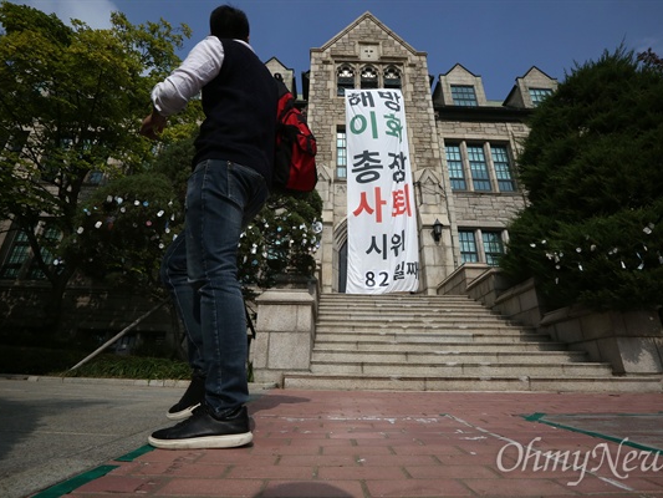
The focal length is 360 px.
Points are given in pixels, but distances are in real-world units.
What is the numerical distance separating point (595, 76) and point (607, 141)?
1815mm

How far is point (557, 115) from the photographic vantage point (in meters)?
7.55

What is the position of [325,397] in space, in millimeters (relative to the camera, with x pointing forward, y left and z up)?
(3871, 66, -1593)

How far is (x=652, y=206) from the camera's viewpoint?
5756 millimetres

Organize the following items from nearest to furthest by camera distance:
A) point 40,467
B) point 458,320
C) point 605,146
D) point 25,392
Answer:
point 40,467
point 25,392
point 605,146
point 458,320

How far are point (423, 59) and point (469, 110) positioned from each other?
376 cm

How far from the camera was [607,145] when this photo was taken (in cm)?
638

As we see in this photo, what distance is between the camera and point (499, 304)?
8.50 meters

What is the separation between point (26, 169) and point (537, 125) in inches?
559

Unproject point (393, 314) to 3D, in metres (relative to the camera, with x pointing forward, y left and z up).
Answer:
(8.41, -1.45, -1.52)

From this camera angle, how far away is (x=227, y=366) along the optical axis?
5.40 ft

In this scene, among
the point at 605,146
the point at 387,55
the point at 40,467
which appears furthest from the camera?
the point at 387,55

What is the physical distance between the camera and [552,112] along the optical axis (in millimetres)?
7686

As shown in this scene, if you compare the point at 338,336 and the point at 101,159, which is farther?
the point at 101,159

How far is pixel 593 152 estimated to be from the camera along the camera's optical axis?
6.31m

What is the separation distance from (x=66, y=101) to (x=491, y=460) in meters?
13.5

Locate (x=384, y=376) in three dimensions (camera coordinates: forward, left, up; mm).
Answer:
(5142, -762, -1817)

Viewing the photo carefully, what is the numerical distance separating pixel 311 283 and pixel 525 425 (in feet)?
20.6

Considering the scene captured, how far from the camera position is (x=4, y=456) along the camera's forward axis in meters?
1.26

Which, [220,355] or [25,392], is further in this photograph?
[25,392]

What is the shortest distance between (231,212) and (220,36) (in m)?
1.04

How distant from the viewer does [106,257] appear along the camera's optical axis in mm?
8405

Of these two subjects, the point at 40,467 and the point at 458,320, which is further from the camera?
the point at 458,320
